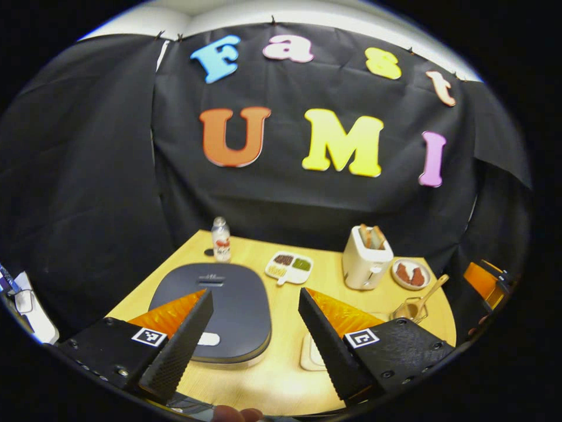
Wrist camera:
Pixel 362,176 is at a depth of 734 millimetres.
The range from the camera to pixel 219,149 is 729 millimetres.
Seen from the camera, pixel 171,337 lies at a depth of 61 millimetres.
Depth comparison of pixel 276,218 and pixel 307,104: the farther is pixel 276,218.
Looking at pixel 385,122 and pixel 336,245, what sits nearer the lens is pixel 385,122.
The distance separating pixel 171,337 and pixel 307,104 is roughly 822 millimetres.
